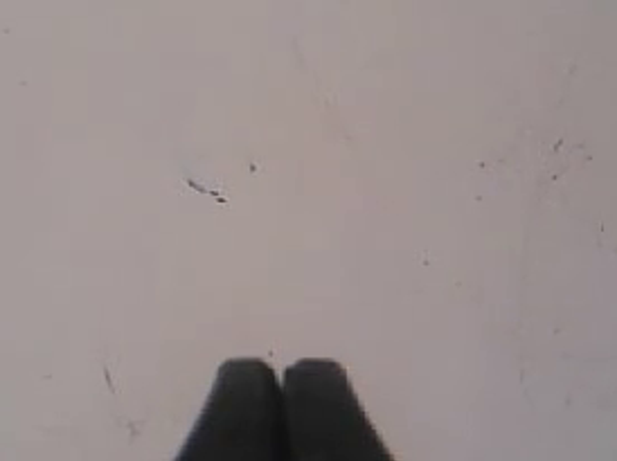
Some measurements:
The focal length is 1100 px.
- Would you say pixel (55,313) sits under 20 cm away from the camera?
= No
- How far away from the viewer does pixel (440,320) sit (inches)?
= 11.3
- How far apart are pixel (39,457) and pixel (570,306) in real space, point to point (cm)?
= 13.8
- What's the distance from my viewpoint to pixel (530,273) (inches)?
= 11.8
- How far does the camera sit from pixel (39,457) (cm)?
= 25.6
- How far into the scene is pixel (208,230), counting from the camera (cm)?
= 30.7
